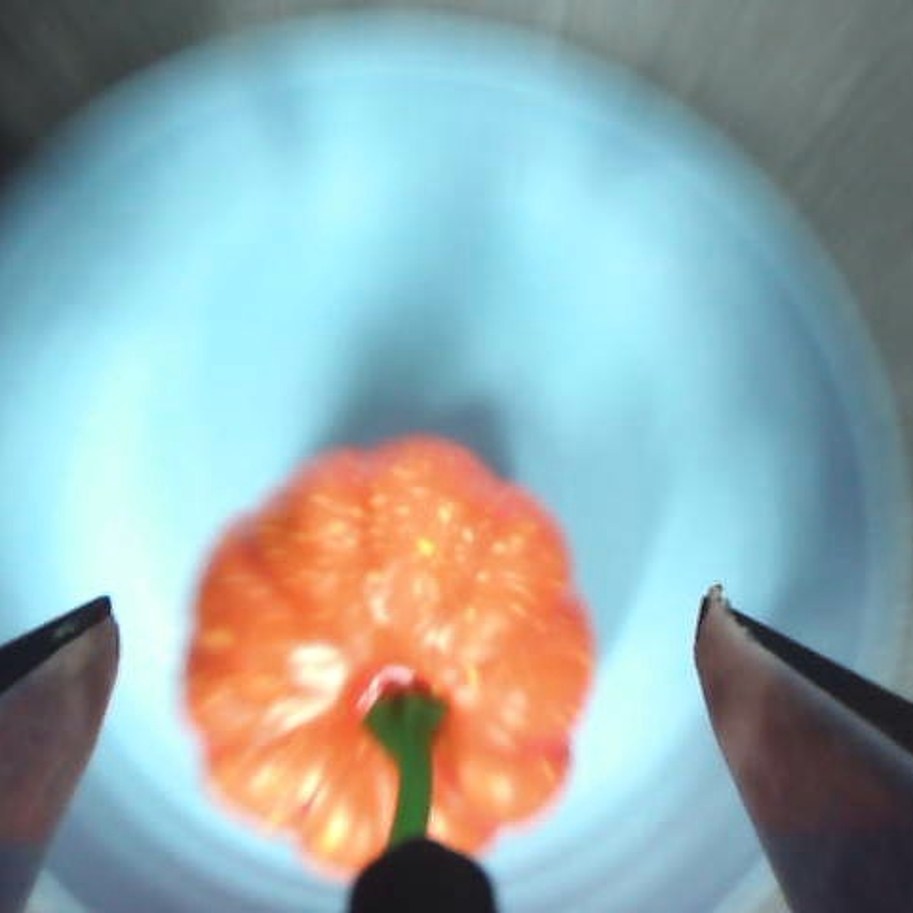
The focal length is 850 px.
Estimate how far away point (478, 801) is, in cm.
14.7
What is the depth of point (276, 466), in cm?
19.8
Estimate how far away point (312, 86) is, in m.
0.173
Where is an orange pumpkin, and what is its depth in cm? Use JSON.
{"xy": [400, 569], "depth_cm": 14.1}
